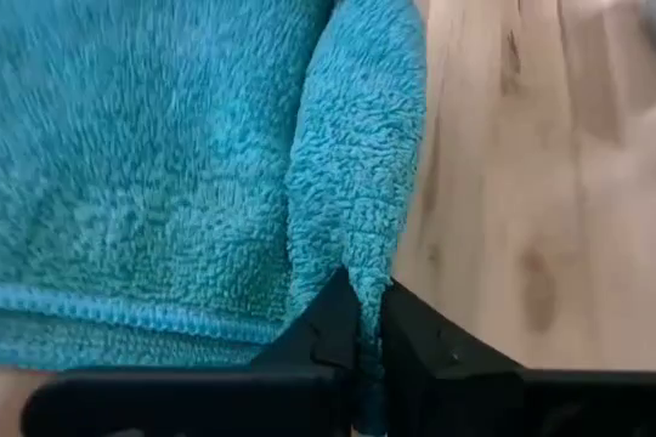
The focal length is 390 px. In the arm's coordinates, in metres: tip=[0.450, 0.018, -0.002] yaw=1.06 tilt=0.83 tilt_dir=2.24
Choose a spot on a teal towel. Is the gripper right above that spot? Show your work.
Teal towel: at (354, 231)
Going straight down, the gripper lands at: (360, 294)
Offset right in the image ≈ -0.011 m
Offset up in the image ≈ 0.011 m
Image right, in the arm's axes = (cos(yaw), sin(yaw)) = (cos(1.06), sin(1.06)) = (0.489, 0.872)
Image up, in the arm's axes = (-sin(yaw), cos(yaw)) = (-0.872, 0.489)
Move = offset right × image right + offset up × image up = -0.011 × (0.489, 0.872) + 0.011 × (-0.872, 0.489) = (-0.015, -0.004) m
Target = tip + move = (0.450, 0.018) + (-0.015, -0.004) = (0.435, 0.014) m
Distance to move = √((-0.015)² + (-0.004)²) = 0.016 m
Lined up (within 0.02 m)? 0.016 < 0.02, so yes
